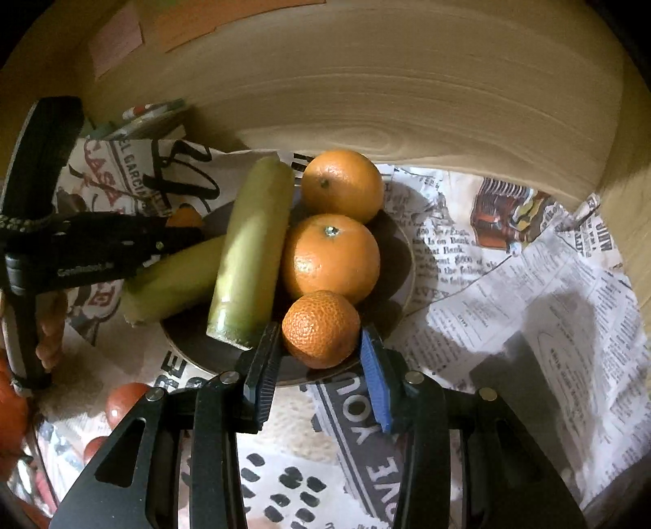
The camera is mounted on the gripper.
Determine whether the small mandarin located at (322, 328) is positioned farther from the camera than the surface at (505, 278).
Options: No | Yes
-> No
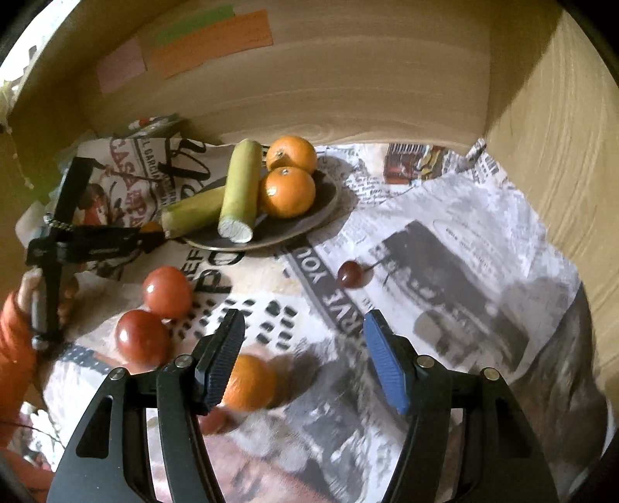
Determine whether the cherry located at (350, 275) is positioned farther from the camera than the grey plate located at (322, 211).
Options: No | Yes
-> No
